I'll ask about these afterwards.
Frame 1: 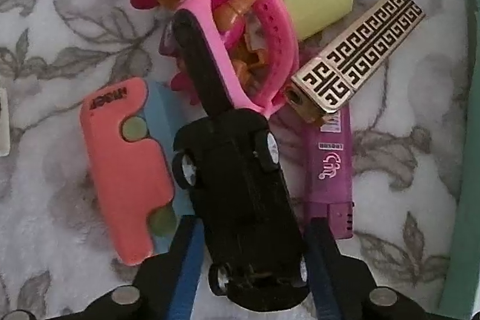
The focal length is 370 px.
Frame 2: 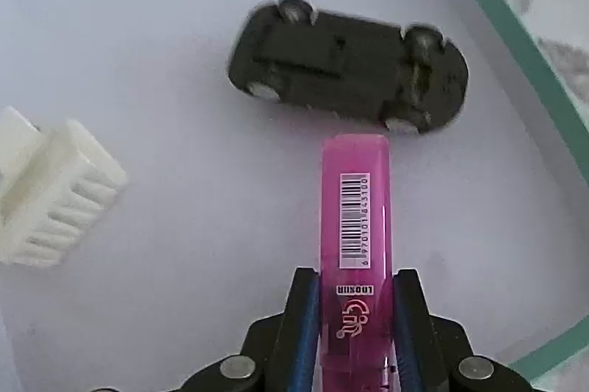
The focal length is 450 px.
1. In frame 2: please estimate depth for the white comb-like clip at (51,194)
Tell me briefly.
It's about 11.9 cm away.
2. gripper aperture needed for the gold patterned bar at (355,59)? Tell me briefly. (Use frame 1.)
Something like 2.0 cm.
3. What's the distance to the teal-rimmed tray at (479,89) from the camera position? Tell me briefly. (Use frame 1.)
Depth: 13.8 cm.
